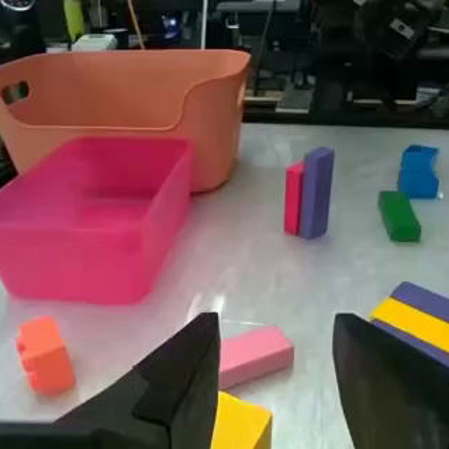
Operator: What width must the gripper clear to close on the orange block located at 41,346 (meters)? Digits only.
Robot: 0.022
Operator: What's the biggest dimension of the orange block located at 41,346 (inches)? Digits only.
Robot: 1.7
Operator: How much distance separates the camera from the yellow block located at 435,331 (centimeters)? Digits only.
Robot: 27.8
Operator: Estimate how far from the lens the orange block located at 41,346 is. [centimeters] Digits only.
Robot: 25.1
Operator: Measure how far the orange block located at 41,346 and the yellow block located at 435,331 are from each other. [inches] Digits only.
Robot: 9.1
